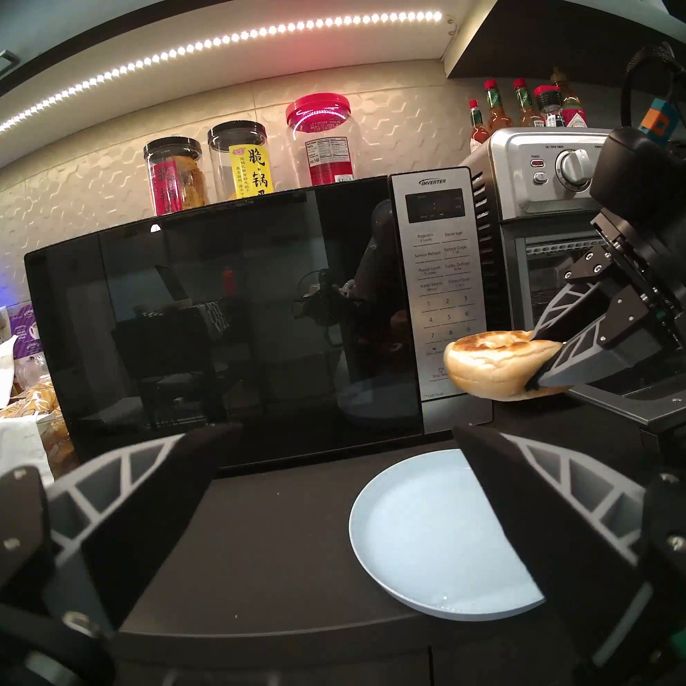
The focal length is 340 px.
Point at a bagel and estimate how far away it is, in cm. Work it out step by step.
Position in the image: (491, 365)
Edges: (448, 373), (548, 359)
Size in the image = sqrt((548 - 448)**2 + (373 - 359)**2) = 101 px
Real size ~ 6.6 cm
Depth = focal length * real size / size in the image = 340 * 6.6 / 101 = 22.2 cm
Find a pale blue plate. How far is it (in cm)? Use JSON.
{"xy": [426, 534], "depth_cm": 25.1}
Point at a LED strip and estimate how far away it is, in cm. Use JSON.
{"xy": [392, 17], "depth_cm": 50.2}
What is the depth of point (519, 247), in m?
0.376
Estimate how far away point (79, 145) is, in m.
0.654
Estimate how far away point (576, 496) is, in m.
0.064
